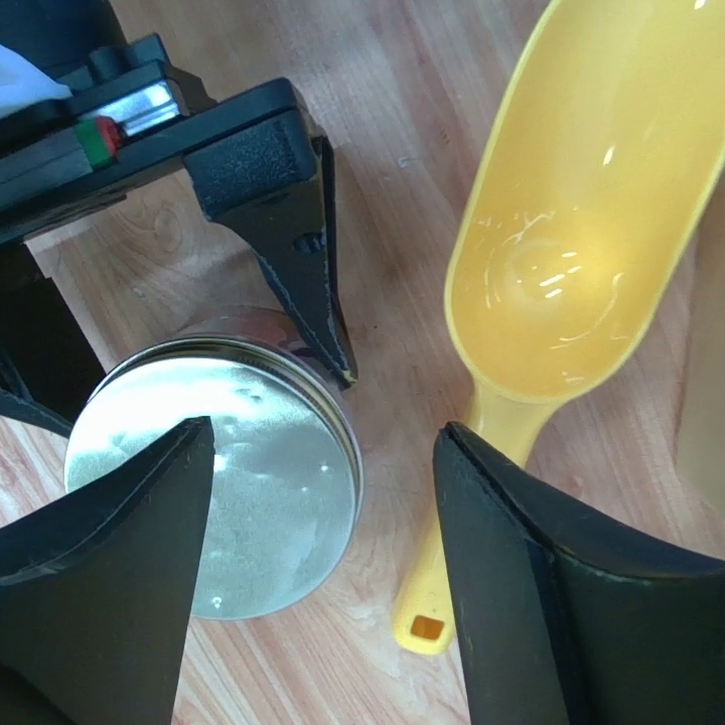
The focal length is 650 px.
the glossy yellow plastic scoop at column 593, row 197 distance from fingertips: 111 millimeters
